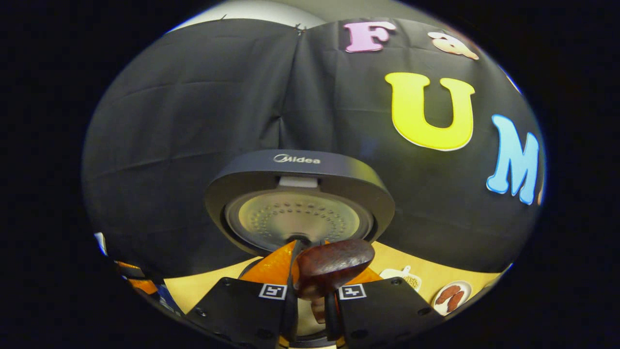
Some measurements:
- range to the surface at (395, 258): 42.3 cm
- lens-to-surface at (251, 237) distance: 20.8 cm
- distance between the surface at (196, 124) and the surface at (414, 129): 98.2 cm
- the surface at (355, 143) compared to the surface at (407, 115), nearer: the surface at (407, 115)
- sensor-to-surface at (406, 219) distance: 47.1 cm
- viewer distance to the surface at (414, 129): 39.9 cm
